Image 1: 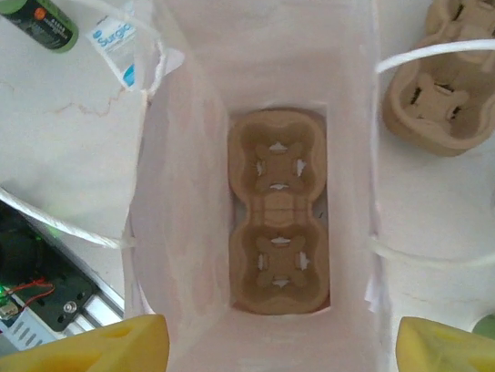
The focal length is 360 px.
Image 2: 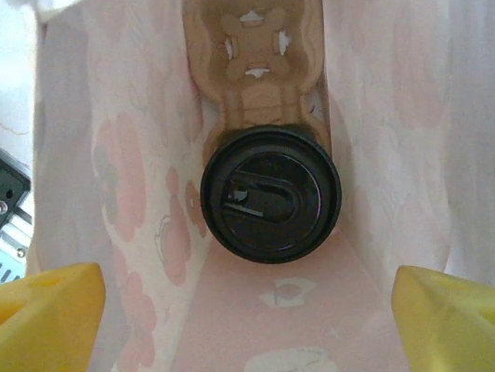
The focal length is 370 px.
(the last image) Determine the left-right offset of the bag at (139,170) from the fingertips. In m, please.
0.050 to the left

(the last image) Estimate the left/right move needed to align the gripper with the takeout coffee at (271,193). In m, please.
0.014 to the right

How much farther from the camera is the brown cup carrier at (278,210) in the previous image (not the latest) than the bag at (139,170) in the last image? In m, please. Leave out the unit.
0.212

